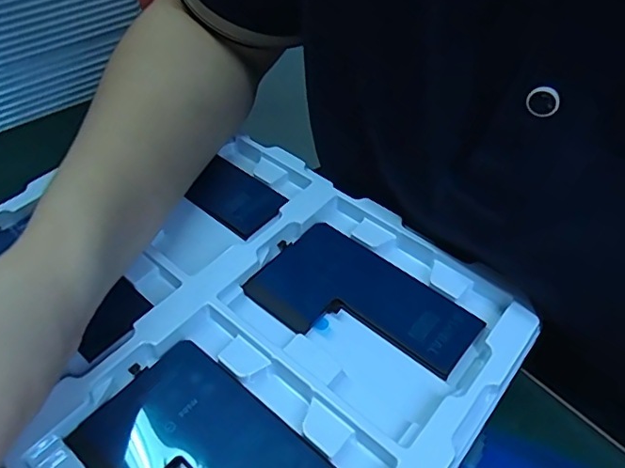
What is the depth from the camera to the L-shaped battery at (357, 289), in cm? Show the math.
Edges: (274, 257), (454, 367)
Actual span across the view ≈ 11.0 cm
Apparent span = √((454 − 274)² + (367 − 257)²) = 211 px
Focal length ≈ 530 px
Distance from the camera = focal length × actual span / apparent span = 530 × 11.0 / 211 = 27.6 cm
